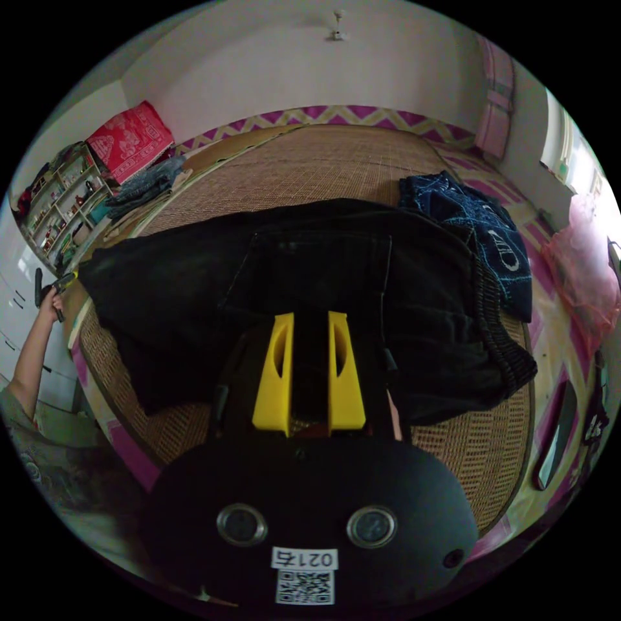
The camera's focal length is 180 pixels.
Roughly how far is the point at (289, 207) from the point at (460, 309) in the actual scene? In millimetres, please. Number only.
289
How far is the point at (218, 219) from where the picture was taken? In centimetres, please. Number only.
30.7
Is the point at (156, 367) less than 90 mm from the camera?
Nope
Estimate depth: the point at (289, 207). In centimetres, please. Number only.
28.0
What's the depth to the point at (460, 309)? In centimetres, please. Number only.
15.2
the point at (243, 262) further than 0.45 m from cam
Nope
